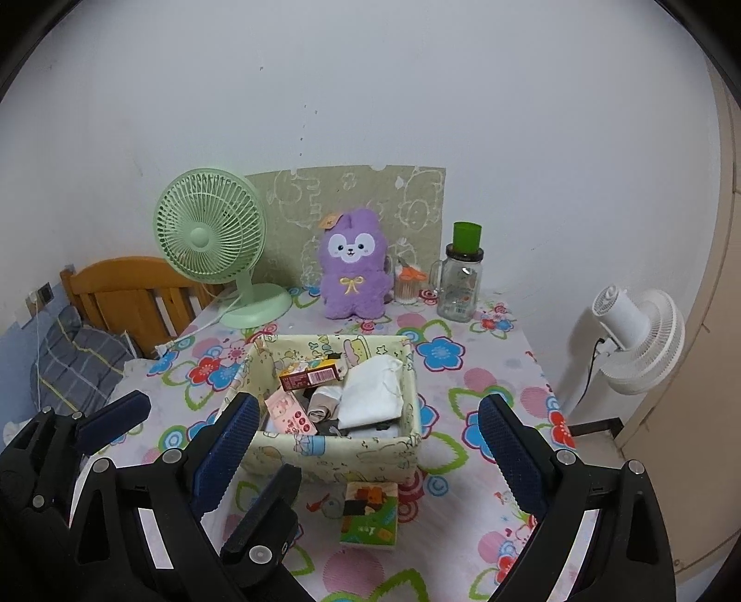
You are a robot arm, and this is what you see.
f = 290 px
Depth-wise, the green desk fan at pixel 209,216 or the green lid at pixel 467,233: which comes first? The green desk fan.
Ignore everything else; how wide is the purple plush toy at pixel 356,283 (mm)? 124 millimeters.
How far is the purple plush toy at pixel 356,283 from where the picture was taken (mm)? 535 millimeters.
